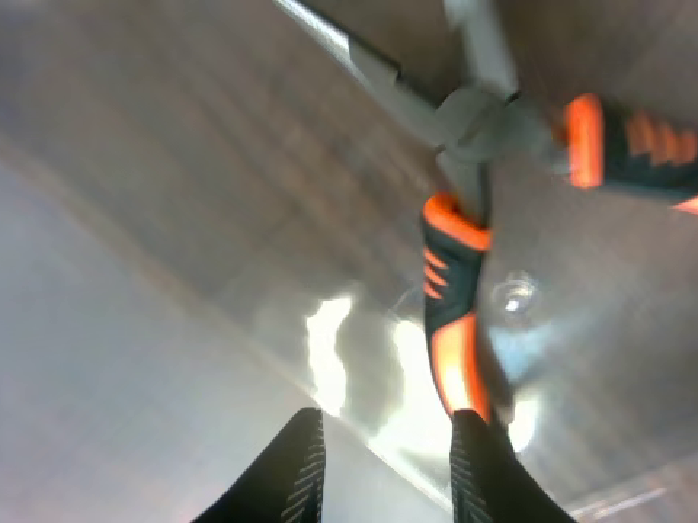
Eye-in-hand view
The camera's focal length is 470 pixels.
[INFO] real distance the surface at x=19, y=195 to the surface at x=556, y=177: 0.166m
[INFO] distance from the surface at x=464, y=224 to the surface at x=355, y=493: 0.130m
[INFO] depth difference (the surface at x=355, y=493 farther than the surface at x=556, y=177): 0.078m
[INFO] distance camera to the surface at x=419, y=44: 0.108m
